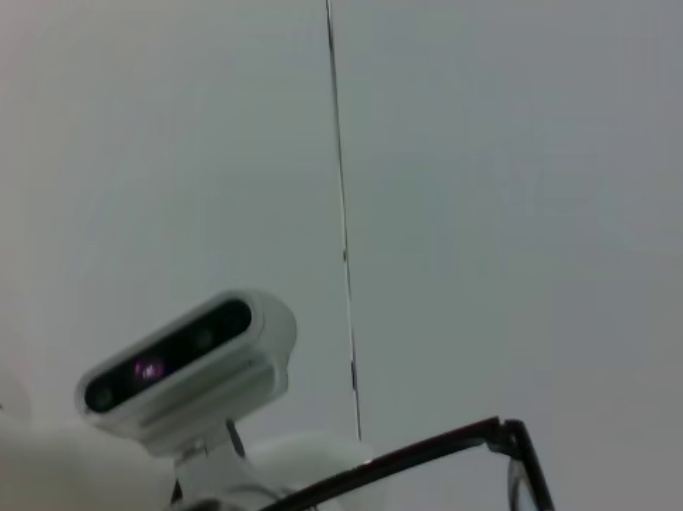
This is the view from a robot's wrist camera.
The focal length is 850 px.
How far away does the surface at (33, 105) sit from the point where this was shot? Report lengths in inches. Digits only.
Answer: 29.4
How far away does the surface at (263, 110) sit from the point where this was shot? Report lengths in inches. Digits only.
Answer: 29.3
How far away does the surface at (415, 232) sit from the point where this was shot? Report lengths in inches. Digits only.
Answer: 29.3
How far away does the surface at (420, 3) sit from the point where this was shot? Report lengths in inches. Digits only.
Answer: 29.4
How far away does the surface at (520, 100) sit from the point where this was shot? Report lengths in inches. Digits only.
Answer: 29.3
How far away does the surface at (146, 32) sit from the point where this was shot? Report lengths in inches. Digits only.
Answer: 29.5
